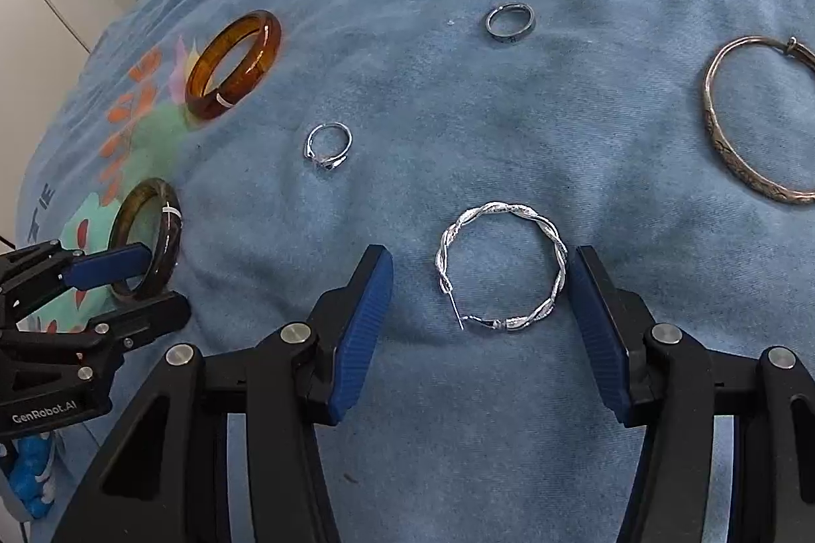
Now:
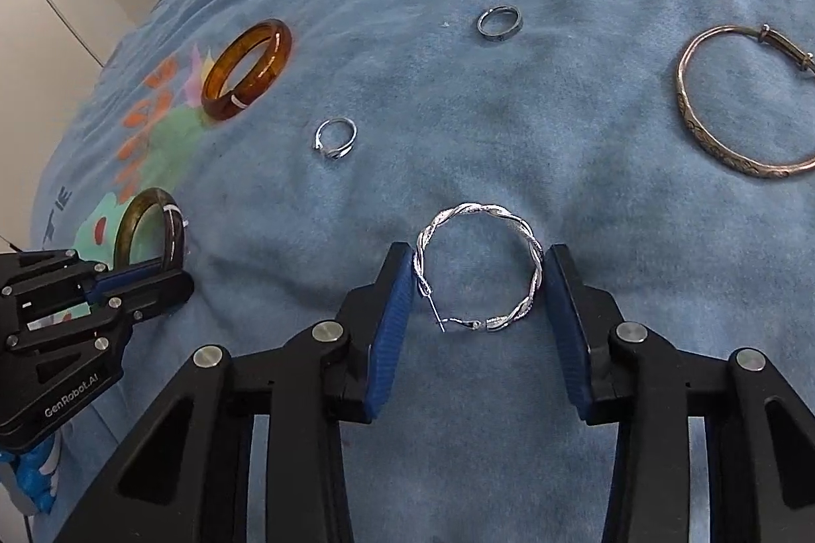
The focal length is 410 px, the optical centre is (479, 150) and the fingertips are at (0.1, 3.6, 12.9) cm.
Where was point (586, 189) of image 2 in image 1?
[607, 216]
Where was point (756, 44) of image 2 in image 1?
[782, 57]
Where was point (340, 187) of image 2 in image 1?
[334, 200]
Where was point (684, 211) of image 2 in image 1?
[709, 243]
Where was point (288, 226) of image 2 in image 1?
[279, 241]
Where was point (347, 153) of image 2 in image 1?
[342, 162]
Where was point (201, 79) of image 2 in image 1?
[186, 73]
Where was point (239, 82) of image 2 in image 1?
[225, 78]
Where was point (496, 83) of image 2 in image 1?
[508, 91]
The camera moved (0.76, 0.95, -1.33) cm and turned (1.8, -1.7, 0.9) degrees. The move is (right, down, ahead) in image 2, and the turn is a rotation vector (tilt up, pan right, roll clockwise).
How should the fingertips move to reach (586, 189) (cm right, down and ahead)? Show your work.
Match in image 1: (607, 216)
Lens distortion: small
Corrected for the turn = (607, 216) rotated by (-1.8, 1.7, -0.9) degrees = (622, 228)
Disparity in y = 228 − 189 = 39 px
Pixels from centre = 228 − 150 = 78 px
Depth = (focal length × move down − pixels from centre × move ahead) ÷ disparity = (410 × 0.95 − 78 × (-1.33)) ÷ 39 = (389.5 − (-103.74)) ÷ 39 = 493.24 ÷ 39 = 12.6 cm
Right of the camera = (x − centre x) × depth ÷ focal length = (586 − 479) × 12.6 ÷ 410 = 3.3 cm
Down from the camera = (y − centre y) × depth ÷ focal length = (189 − 150) × 12.6 ÷ 410 = 1.2 cm
From the fingertips = (right, down, depth) − fingertips = (3.3, 1.2, 12.6) − (0.1, 3.6, 12.9) = (3.2, -2.4, -0.3) cm
Between the fingers? no
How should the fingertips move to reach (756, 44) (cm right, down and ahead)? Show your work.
Match in image 1: (782, 57)
Lens distortion: too large to triangulate
Estimated depth ≈ 13.4 cm
Right of the camera ≈ 11.2 cm
Down from the camera ≈ -4.3 cm
From the fingertips = (right, down, depth) − fingertips = (11.2, -4.3, 13.4) − (0.1, 3.6, 12.9) = (11.1, -7.9, 0.5) cm
Between the fingers? no
